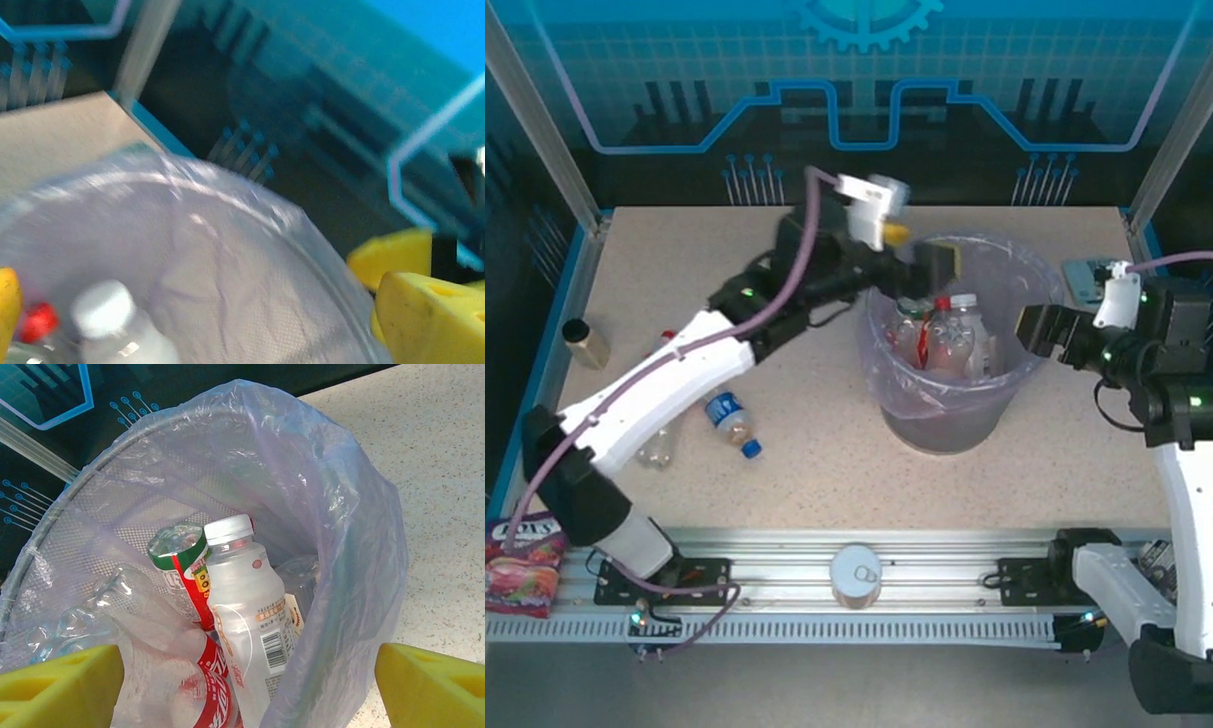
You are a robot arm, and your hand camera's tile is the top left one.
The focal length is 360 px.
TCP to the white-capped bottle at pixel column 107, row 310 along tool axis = 10 centimetres
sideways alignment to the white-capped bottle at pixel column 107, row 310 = left by 6 centimetres
